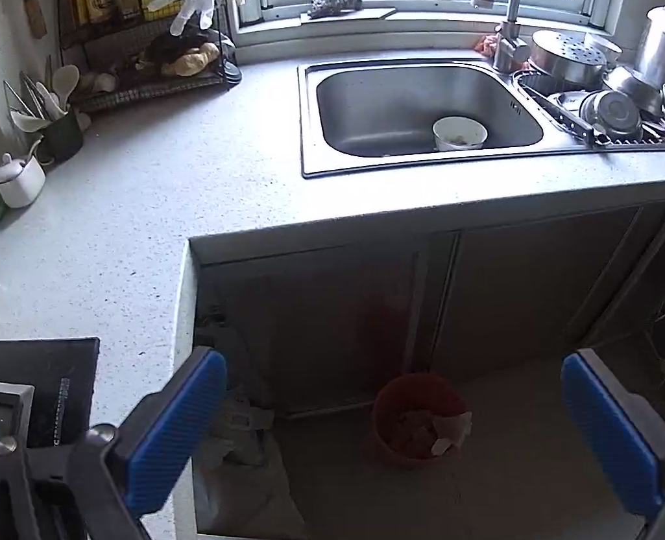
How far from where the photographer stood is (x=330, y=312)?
0.618 meters

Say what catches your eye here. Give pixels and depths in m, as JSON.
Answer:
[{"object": "bin", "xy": [419, 419], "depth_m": 0.919}, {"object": "cabinet doors", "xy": [437, 292], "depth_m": 0.635}, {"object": "white bowl", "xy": [460, 133], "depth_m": 0.812}, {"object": "sink", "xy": [429, 113], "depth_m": 0.831}, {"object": "grey counter", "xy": [139, 201], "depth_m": 0.508}]

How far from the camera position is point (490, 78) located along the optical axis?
2.330ft

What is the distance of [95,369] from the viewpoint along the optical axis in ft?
1.116

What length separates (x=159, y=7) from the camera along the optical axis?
1.738 feet

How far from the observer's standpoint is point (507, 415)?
3.284 ft

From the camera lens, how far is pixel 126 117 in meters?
0.690

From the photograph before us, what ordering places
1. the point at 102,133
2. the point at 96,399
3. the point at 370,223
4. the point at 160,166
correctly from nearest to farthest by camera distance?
the point at 96,399, the point at 370,223, the point at 160,166, the point at 102,133

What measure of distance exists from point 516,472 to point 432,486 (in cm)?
23.8

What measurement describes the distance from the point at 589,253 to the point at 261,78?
0.748 metres

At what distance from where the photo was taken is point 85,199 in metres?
0.526

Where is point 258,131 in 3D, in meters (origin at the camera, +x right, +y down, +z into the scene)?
(-0.123, -0.219, 0.594)

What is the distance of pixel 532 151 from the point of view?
20.07 inches

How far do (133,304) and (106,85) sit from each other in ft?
1.811

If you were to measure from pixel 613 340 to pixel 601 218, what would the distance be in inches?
27.24

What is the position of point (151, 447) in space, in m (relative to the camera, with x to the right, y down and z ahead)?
(-0.043, 0.042, 0.078)

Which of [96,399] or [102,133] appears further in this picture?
[102,133]

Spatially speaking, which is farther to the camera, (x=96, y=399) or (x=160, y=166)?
(x=160, y=166)
